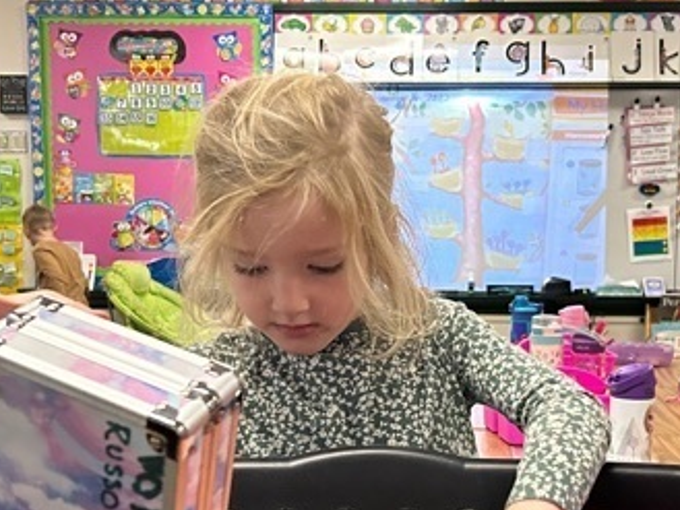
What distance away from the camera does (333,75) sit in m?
1.03

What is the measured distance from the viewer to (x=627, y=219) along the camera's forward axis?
5.33m

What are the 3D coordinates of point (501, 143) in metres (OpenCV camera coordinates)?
(0.76, -0.52, 5.31)

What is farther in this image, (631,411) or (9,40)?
(9,40)

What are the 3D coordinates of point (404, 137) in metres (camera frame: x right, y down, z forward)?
(0.31, -0.56, 5.40)

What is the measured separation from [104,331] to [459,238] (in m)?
4.89

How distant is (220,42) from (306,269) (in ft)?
15.5

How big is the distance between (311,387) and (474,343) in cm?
15

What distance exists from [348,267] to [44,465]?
0.40m

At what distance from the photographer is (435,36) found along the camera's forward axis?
5.32 m

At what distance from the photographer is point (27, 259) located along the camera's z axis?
18.0ft

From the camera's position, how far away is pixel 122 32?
548 centimetres

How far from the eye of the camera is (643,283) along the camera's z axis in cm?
530

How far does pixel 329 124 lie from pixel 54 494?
465 millimetres

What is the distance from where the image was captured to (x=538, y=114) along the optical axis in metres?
5.31

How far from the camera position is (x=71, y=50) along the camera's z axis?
549 cm

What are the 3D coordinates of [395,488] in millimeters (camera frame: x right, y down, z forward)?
(39, 165, 779)

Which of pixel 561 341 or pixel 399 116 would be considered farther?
pixel 399 116

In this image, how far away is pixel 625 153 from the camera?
5292mm

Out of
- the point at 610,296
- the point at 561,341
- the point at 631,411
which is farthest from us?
the point at 610,296

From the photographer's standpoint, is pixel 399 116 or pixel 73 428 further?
pixel 399 116

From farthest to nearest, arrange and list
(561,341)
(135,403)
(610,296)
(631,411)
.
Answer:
(610,296)
(561,341)
(631,411)
(135,403)

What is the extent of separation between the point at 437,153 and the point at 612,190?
85 cm
